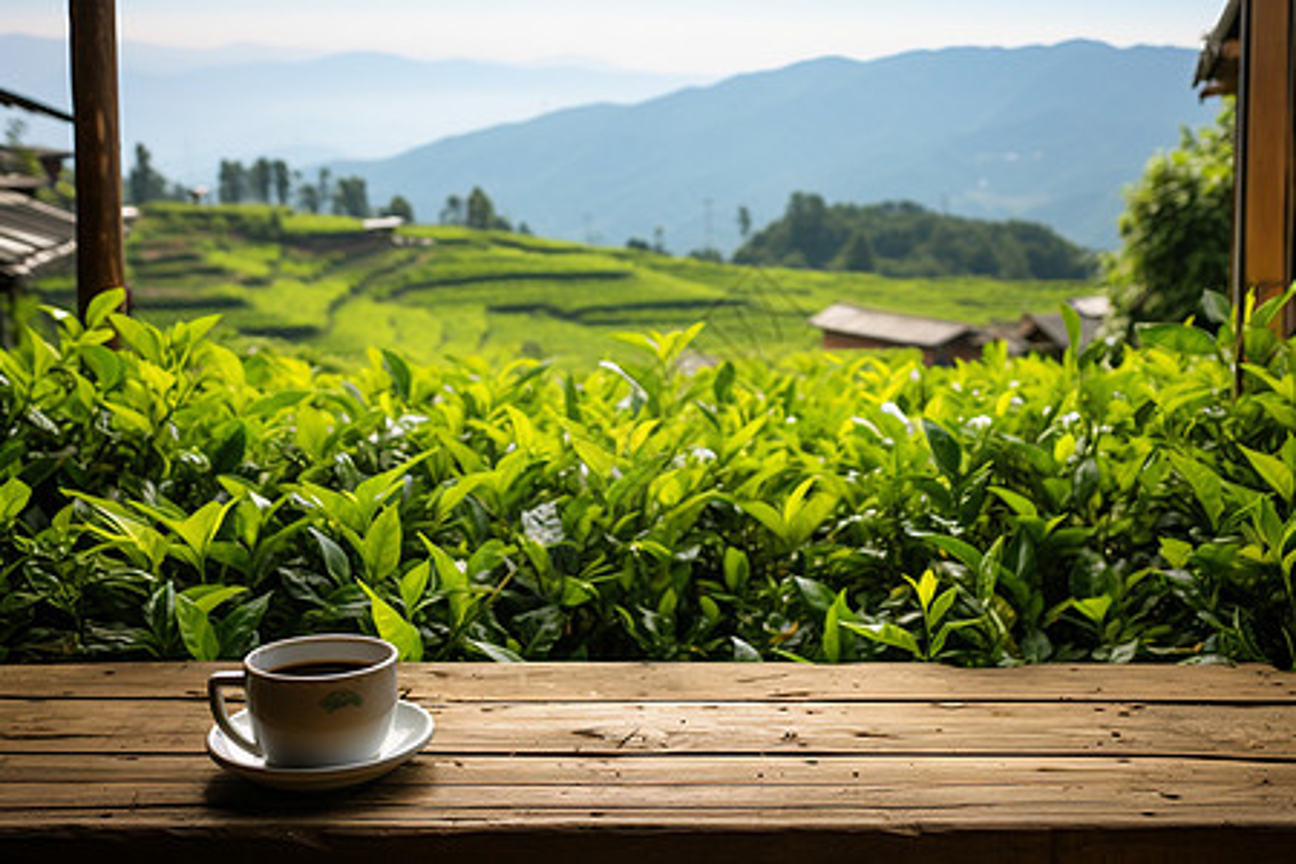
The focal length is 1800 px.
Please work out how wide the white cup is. I'd put it at 0.085 m.
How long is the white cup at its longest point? Best guess, 0.121 m.
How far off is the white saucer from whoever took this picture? The depth is 1.167 m.
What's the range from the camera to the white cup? Around 1.167 m.
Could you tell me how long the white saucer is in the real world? Somewhere around 0.138 m.
